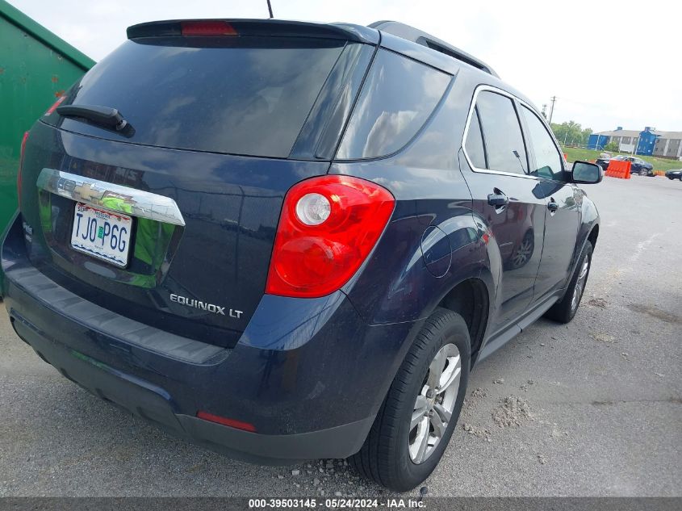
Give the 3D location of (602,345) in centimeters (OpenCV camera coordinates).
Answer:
(202, 70, 416)

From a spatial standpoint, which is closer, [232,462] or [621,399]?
[232,462]

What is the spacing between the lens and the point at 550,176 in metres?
3.47

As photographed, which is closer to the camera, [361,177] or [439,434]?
[361,177]

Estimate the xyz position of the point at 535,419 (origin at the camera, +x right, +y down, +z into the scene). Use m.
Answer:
(1.07, 0.91, 2.98)

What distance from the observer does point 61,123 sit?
7.00 ft

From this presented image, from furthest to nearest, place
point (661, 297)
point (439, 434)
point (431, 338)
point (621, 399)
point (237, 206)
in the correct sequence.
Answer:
point (661, 297)
point (621, 399)
point (439, 434)
point (431, 338)
point (237, 206)

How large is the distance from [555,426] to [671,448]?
22.4 inches

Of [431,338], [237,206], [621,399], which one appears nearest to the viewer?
[237,206]

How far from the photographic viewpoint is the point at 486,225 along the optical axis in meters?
2.34

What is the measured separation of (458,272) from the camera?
2.06 metres

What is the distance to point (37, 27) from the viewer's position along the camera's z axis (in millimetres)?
3750

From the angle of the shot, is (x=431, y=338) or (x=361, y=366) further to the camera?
(x=431, y=338)

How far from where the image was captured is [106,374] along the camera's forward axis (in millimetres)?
1819

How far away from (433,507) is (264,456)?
35.1 inches

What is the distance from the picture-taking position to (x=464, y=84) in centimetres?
242

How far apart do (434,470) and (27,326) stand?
1.82 m

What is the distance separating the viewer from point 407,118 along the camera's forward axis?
1993mm

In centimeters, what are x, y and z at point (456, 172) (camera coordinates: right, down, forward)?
(47, -34, 221)

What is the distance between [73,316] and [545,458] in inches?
86.4

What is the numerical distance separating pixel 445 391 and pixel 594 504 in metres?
0.78

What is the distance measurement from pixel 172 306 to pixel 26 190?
97 cm

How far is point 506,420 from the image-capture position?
2941 mm
